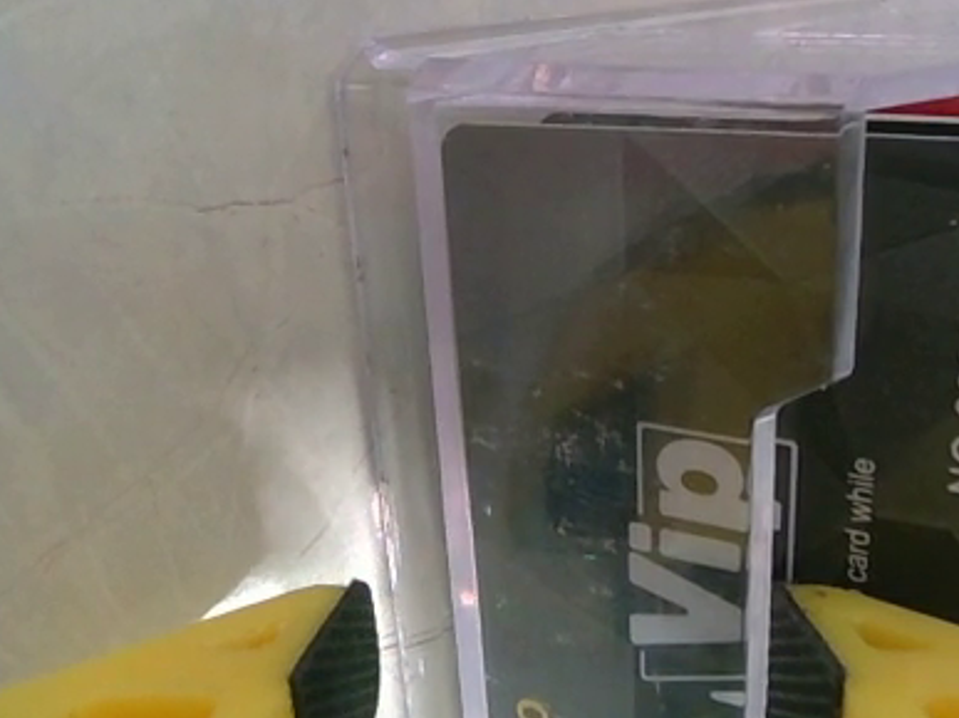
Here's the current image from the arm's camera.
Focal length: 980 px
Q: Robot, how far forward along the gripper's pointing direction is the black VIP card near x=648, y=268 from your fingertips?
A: The black VIP card near x=648, y=268: 6 mm.
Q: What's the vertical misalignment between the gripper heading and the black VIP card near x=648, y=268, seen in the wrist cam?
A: Looks like 37 mm up.
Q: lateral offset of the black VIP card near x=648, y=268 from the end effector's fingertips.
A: Maybe 7 mm to the right.
